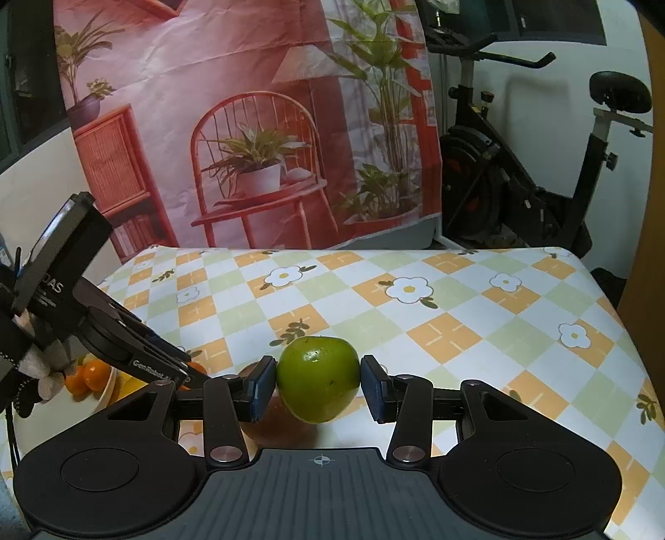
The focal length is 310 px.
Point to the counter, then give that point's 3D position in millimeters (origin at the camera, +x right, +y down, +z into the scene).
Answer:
(457, 299), at (159, 11, 329)

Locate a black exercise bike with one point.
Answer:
(520, 175)

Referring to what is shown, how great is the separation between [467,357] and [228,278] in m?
0.36

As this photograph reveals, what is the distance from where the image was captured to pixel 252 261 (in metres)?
0.51

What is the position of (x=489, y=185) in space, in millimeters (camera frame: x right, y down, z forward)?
(670, -409, 1030)

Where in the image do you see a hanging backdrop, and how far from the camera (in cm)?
[249, 125], 83.7 cm

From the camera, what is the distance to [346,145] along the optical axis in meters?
0.98

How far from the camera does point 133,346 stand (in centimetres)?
17.5

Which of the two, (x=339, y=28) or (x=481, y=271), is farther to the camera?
(x=339, y=28)

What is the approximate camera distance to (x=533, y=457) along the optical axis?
1.86 inches

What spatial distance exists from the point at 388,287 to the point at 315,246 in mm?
760

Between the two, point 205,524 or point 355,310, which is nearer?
point 205,524

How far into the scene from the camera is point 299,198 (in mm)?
1011

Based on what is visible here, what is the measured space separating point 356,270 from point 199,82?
30.12 inches

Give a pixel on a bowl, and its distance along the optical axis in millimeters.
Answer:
[106,384], 271 millimeters

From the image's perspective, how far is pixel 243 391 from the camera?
0.327 ft

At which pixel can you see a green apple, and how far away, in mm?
[318,384], 132 mm

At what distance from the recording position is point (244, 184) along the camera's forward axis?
3.030 ft

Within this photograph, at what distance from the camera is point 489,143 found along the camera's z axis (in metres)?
0.94

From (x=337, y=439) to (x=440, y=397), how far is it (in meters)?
0.16

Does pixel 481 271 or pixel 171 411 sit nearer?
pixel 171 411

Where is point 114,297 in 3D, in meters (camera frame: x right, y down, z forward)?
(-0.395, 0.014, 0.510)
